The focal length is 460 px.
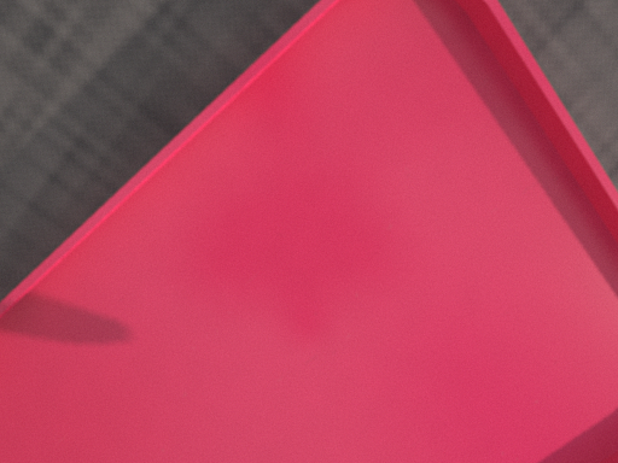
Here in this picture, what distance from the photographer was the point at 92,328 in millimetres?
124

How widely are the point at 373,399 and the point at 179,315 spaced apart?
64 millimetres

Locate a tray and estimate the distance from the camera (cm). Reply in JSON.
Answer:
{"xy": [332, 304], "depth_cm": 12.8}

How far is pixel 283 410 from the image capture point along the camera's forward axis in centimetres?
13.7

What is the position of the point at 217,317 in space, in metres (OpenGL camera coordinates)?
(-0.025, -0.024, -0.126)

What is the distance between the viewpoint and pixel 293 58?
0.11 m

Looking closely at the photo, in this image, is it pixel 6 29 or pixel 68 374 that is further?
pixel 68 374

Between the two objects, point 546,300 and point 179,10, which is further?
point 546,300

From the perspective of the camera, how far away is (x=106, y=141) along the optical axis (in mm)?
113

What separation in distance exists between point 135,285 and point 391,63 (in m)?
0.09

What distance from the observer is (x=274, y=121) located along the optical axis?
11.2 cm

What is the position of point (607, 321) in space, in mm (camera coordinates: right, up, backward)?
(89, -27, -137)

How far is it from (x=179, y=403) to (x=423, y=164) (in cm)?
9.7

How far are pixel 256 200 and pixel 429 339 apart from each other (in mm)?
65

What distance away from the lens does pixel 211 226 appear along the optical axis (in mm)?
119

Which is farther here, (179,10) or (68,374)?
(68,374)

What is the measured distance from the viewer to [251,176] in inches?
4.56

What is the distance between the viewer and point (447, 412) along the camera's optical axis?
0.465ft
